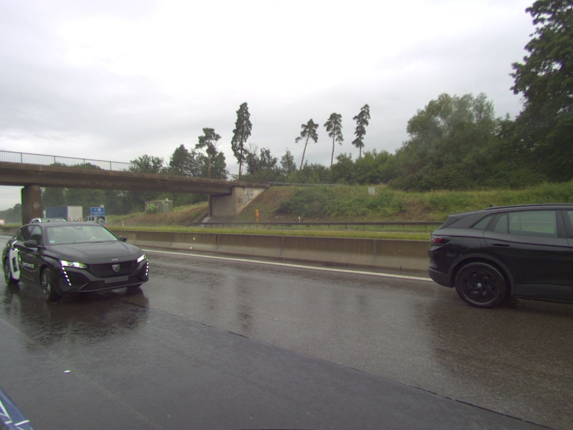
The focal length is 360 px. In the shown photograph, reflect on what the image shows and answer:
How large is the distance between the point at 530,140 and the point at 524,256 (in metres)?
49.4

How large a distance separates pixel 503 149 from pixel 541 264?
47273mm

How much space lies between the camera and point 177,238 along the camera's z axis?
16861 millimetres

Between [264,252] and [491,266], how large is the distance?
8.43 m

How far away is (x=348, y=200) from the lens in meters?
42.9

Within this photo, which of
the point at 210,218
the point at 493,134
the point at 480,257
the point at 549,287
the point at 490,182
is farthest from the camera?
the point at 210,218

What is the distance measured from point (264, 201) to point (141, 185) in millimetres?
17534

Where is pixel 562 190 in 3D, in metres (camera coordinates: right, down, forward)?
(22.07, -1.93, 29.32)

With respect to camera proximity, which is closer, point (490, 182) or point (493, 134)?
point (490, 182)

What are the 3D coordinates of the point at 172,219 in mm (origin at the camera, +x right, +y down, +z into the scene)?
(-20984, 747, 65147)

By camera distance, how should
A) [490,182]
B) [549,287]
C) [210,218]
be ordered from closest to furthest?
[549,287]
[490,182]
[210,218]

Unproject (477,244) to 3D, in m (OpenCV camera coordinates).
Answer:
(3.04, 0.45, 5.78)

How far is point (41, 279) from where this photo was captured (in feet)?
21.7

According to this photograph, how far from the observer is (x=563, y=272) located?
5.06m

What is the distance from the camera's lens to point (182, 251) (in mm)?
15946

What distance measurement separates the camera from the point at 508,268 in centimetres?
549

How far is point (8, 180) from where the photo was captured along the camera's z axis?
31977 mm

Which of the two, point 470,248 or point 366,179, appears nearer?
point 470,248

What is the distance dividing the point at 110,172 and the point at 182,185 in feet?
32.2

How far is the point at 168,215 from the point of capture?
6876 cm

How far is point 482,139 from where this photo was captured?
45.8 meters

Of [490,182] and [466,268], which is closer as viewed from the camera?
[466,268]

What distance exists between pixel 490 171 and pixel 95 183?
4480cm
